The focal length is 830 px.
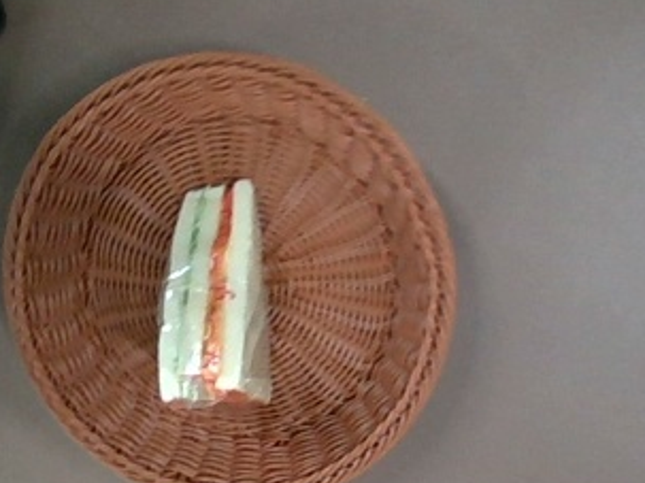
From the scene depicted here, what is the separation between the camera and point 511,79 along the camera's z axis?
540mm

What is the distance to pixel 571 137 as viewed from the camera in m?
0.54

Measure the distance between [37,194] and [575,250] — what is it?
353 millimetres

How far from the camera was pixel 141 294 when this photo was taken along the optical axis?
58.0 cm

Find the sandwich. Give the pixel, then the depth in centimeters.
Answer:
(211, 296), 49.1 centimeters

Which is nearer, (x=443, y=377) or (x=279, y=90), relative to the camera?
(x=279, y=90)

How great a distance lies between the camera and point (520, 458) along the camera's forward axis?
1.855 feet

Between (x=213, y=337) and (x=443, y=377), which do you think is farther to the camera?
(x=443, y=377)

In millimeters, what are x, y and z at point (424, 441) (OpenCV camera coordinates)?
(73, 142, 574)

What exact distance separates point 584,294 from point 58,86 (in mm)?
383

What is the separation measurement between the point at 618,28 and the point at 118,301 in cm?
37.4

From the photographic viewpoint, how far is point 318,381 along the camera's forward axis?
567 millimetres

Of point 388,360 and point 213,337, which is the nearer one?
point 213,337

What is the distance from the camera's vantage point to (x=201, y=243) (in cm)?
51.7

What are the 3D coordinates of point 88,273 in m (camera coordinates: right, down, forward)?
(-0.164, 0.023, 0.584)

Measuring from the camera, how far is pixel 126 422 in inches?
22.43

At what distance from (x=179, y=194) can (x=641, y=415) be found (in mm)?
349

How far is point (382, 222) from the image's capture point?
0.55 meters
